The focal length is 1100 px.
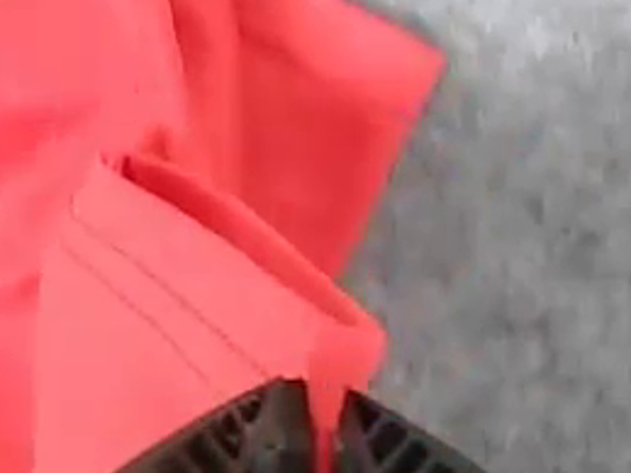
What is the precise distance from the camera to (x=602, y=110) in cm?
26.2

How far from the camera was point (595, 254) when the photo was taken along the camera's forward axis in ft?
0.88

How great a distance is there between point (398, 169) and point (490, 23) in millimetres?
41

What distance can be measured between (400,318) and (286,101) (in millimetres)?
60

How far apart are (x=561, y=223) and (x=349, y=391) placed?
0.474 ft

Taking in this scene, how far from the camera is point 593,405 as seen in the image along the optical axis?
27.5cm

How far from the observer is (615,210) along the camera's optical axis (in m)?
0.27

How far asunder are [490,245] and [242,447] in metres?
0.15

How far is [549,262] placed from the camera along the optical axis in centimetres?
26.8

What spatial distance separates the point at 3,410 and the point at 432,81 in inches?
4.81

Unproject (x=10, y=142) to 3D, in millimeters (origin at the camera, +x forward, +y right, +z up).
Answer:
(236, -64, 20)

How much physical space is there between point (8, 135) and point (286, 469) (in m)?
0.14

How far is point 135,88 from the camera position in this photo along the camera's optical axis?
0.23m

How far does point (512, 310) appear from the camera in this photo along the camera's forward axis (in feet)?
0.89

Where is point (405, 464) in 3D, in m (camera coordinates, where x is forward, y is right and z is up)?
(0.120, 0.010, -0.025)

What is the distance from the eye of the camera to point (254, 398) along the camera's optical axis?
0.13 m

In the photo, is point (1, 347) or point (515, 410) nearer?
point (1, 347)

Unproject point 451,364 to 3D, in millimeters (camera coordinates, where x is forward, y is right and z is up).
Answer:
(271, 34, -32)

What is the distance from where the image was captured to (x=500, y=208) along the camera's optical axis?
265 mm
